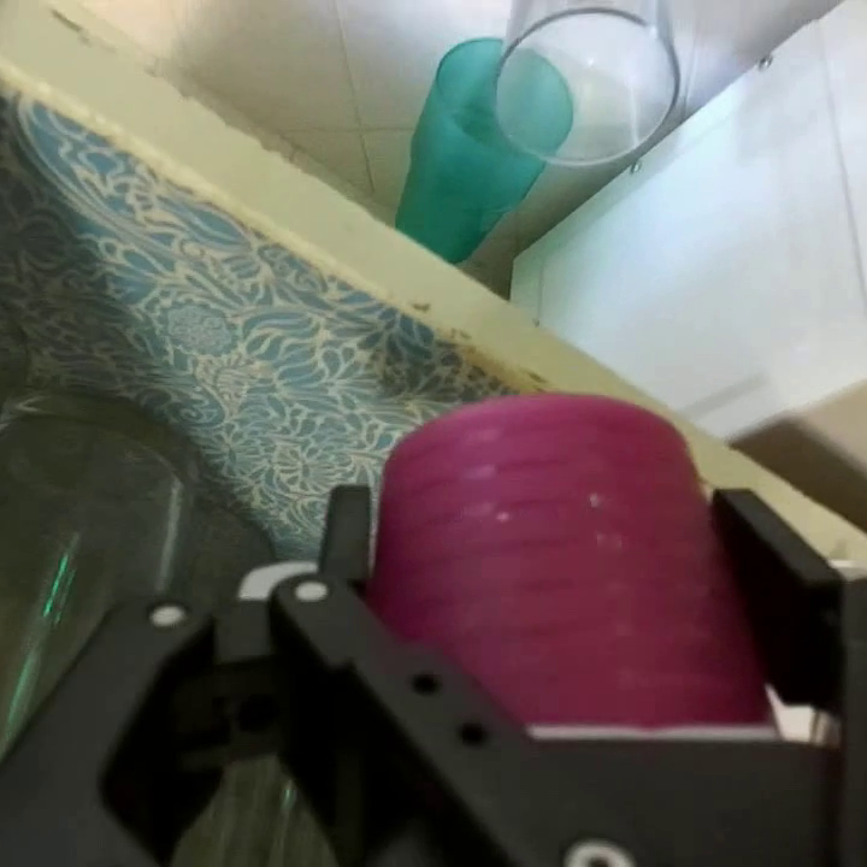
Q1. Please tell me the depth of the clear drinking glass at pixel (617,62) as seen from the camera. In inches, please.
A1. ~17.0 inches.

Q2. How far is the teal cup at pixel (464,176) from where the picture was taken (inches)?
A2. ~21.1 inches.

